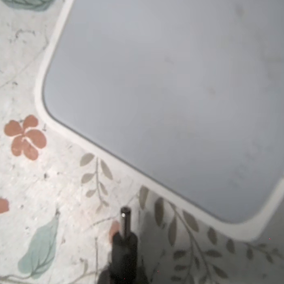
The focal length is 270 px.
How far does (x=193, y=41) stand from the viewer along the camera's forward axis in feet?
0.28

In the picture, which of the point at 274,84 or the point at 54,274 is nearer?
the point at 274,84

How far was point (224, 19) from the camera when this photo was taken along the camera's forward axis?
0.08 metres

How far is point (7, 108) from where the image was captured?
10.0 cm

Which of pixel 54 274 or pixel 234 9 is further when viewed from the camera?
pixel 54 274

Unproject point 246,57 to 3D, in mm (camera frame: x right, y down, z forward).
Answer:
(31, -24, 83)

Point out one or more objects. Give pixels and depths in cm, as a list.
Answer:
- small black metal-tipped plug [124, 229]: 8.9 cm
- white square switch [233, 39]: 8.3 cm

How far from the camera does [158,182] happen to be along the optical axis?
0.308 ft

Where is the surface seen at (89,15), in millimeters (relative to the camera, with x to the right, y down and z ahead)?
(-18, -40, 90)

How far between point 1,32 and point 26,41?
0.43 inches

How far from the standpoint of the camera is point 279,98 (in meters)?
0.08

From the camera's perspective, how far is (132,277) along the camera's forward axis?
0.09m

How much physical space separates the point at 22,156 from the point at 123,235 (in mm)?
48

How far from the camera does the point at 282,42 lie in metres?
0.08

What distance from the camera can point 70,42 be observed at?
93 millimetres

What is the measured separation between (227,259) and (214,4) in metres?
0.08
